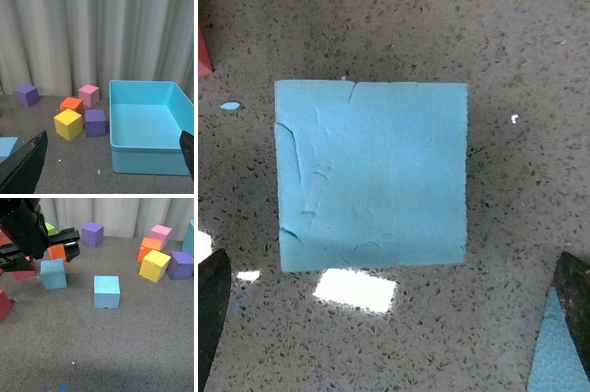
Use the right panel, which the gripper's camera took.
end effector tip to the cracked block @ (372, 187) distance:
0.031 metres.
